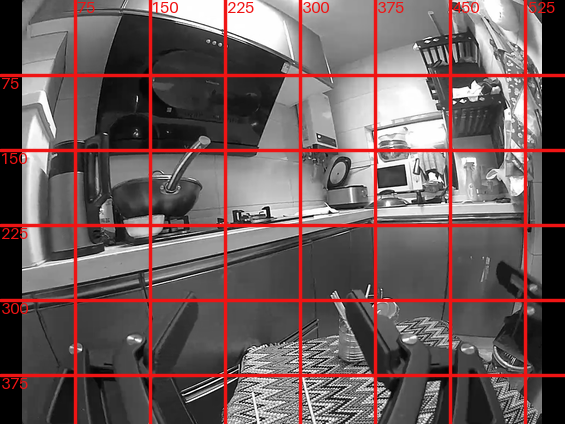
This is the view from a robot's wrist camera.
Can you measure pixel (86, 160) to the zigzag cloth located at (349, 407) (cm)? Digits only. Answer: 74.8
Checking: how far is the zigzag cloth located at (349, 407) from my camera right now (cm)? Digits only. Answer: 30.0
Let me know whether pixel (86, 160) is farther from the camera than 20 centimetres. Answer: yes
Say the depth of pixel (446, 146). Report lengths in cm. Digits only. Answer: 127.3
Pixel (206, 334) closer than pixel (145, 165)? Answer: yes
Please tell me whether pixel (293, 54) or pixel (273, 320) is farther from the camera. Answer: pixel (293, 54)
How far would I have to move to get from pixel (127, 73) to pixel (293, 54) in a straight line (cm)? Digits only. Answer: 89.8
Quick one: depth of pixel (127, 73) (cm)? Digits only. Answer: 59.0
